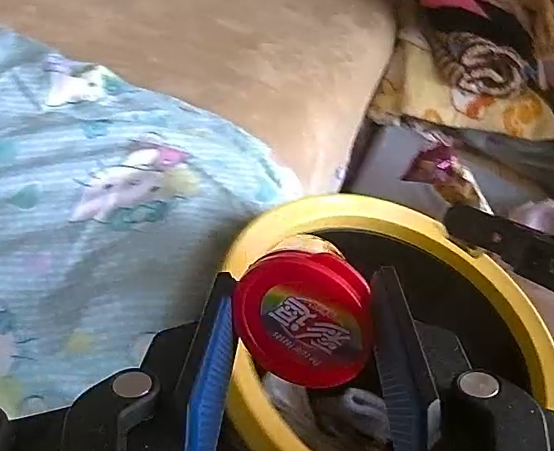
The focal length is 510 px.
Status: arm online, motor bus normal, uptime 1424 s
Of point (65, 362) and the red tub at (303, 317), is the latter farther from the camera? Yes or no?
no
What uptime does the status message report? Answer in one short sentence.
The reported uptime is 1424 s.
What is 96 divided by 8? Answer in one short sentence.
96 divided by 8 is 12.
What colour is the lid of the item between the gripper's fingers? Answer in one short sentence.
The lid is red.
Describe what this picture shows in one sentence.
A gripper holds a small round item with a red lid above a yellow-rimmed container, next to a pale blue patterned cloth.
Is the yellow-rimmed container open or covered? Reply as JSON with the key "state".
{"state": "open"}
